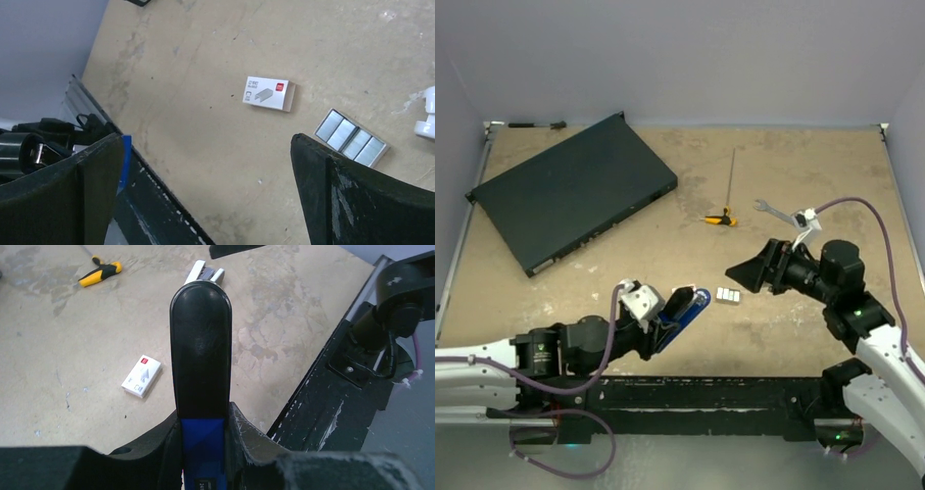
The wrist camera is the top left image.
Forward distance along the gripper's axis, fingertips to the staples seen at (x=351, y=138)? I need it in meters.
0.058 meters.
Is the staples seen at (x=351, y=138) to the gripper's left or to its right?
Right.
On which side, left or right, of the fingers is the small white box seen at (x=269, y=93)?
Right.
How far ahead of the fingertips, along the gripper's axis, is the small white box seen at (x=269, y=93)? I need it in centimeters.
12.8 centimeters.
